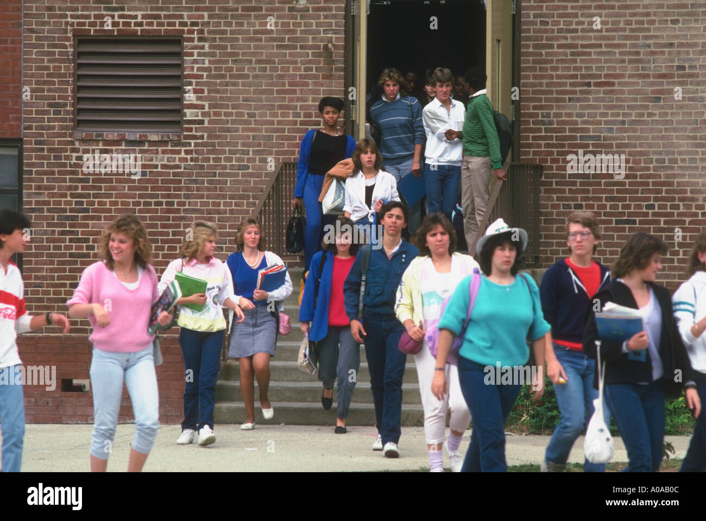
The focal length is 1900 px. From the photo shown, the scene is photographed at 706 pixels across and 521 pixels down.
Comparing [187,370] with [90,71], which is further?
[90,71]

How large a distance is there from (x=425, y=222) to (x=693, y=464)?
3.14 m

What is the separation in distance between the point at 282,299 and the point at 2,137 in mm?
6593

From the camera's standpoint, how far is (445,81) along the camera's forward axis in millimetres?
21203

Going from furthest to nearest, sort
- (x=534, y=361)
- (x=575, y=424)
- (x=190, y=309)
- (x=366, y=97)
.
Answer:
(x=366, y=97)
(x=534, y=361)
(x=190, y=309)
(x=575, y=424)

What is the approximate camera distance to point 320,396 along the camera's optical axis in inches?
736

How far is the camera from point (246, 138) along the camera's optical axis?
889 inches

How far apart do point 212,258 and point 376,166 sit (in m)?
3.53

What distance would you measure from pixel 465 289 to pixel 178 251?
1189cm

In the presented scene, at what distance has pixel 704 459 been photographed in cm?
1137

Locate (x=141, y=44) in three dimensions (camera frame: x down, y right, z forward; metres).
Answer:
(-2.60, -2.54, 22.87)

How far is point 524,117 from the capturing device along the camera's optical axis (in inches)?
893

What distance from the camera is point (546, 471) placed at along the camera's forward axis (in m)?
12.3

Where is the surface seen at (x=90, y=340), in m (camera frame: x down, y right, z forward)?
(0.49, -1.60, 11.62)

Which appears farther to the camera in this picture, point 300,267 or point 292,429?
point 300,267

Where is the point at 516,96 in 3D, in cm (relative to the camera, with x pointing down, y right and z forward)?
(-193, 192, 2242)

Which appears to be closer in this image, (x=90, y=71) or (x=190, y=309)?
(x=190, y=309)

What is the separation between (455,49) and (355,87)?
935cm

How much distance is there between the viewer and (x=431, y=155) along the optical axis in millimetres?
21453

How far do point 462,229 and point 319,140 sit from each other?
3026mm

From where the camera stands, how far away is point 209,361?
15922mm

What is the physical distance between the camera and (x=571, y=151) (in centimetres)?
2253

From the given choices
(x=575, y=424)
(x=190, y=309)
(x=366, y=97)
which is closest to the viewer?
(x=575, y=424)
